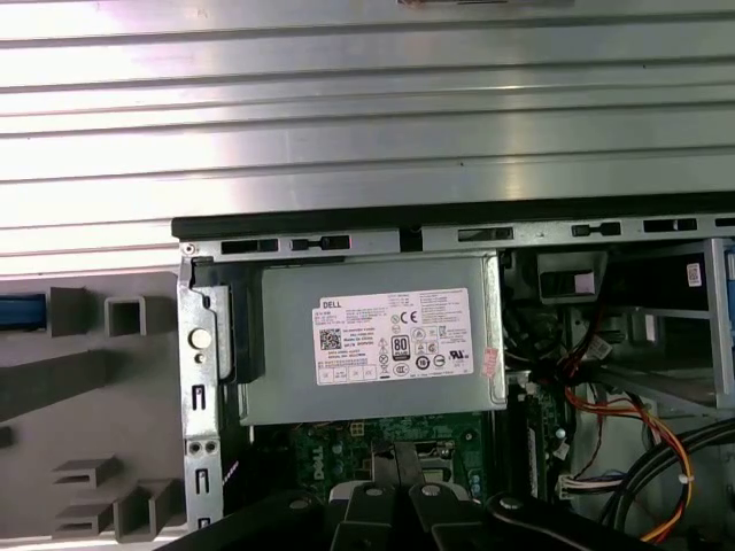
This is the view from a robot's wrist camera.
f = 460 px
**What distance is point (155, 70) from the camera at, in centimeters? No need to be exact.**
38 centimeters

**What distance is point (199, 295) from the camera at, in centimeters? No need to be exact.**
21 centimeters

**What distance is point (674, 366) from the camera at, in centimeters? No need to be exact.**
36 centimeters

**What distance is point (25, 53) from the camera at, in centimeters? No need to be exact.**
38 centimeters

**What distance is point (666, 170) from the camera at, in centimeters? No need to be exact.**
39 centimeters

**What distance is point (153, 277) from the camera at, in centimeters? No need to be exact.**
37 centimeters

